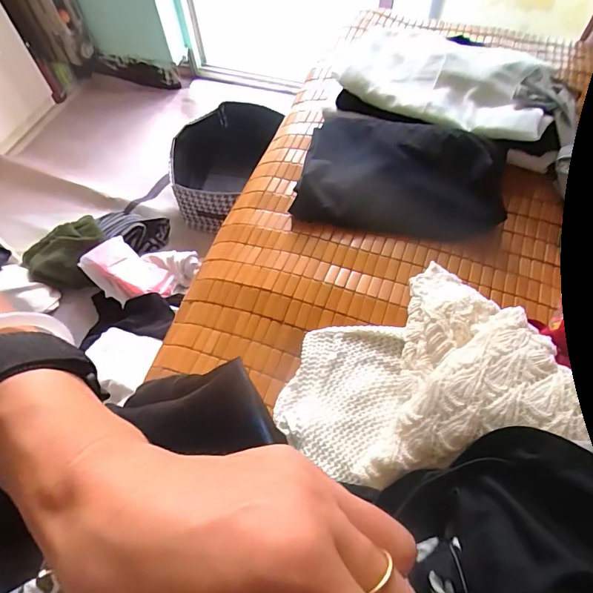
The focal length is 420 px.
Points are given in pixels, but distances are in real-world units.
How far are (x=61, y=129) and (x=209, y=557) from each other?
1818 millimetres

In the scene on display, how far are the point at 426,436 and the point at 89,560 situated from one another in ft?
1.22

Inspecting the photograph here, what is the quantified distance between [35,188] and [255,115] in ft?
2.49

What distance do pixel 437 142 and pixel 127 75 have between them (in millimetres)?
1418

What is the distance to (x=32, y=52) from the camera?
5.045ft

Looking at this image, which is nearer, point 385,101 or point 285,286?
point 285,286

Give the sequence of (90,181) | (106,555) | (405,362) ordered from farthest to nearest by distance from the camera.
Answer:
(90,181) > (405,362) > (106,555)

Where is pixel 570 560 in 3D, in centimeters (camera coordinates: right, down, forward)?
(19.9, 19.1, 30.4)

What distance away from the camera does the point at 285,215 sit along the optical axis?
669 mm

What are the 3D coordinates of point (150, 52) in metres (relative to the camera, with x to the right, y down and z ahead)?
(-0.754, -1.258, 2.155)

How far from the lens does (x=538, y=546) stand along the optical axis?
32.2 centimetres

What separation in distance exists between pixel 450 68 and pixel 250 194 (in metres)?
0.39

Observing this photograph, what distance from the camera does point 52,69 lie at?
1554 millimetres

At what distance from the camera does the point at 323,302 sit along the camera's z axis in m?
0.58

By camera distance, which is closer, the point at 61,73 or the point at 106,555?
the point at 106,555

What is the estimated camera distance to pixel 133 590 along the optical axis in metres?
0.11

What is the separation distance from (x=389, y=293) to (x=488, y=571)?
0.33 metres

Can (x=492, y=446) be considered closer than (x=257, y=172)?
Yes

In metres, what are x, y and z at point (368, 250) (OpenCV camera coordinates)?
(0.105, -0.067, 0.617)

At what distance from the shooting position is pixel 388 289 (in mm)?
580

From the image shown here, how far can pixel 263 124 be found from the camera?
4.320 feet

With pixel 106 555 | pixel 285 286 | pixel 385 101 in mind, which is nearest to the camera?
pixel 106 555

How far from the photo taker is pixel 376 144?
643 millimetres
